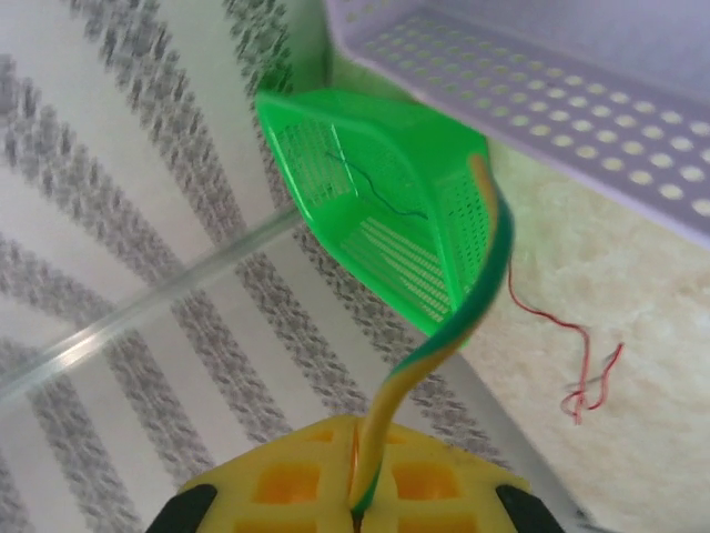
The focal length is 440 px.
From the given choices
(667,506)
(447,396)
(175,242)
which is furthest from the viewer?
(447,396)

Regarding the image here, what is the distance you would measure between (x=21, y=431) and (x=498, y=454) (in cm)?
81.1

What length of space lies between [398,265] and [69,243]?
446 mm

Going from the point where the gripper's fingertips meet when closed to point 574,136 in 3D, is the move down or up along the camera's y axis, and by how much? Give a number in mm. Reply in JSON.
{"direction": "up", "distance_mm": 108}

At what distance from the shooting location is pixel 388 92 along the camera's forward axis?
0.475 m

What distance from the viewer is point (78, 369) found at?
0.763m

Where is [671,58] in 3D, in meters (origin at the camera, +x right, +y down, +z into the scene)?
(0.166, -0.112, 0.227)

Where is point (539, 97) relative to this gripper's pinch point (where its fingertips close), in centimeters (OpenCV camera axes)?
(10.8, -13.8, 16.2)

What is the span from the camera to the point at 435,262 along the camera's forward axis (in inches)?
22.11

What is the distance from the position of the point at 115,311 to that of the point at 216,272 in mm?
188

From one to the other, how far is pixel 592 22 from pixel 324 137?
436 millimetres

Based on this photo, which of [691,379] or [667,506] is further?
[667,506]

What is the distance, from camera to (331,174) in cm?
67.6

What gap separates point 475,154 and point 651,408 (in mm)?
289

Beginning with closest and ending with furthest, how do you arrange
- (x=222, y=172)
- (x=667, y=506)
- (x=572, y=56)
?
(x=572, y=56)
(x=667, y=506)
(x=222, y=172)

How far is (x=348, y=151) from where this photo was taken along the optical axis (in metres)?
0.643

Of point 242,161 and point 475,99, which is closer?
point 475,99

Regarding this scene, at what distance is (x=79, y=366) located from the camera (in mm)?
765

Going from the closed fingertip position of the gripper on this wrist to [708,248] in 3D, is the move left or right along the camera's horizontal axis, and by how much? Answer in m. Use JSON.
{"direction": "right", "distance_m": 0.148}

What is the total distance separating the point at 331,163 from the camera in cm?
66.7

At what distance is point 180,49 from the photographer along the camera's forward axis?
0.455 m

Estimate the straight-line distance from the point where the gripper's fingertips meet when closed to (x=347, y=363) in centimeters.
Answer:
71.5

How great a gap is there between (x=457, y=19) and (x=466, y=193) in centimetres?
13.5

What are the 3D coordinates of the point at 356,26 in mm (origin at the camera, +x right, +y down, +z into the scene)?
(1, -188, 333)

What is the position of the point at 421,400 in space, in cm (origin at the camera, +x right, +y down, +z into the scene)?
(11.7, 23.0, 77.8)

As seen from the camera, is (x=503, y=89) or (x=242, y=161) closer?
(x=503, y=89)

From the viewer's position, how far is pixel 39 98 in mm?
408
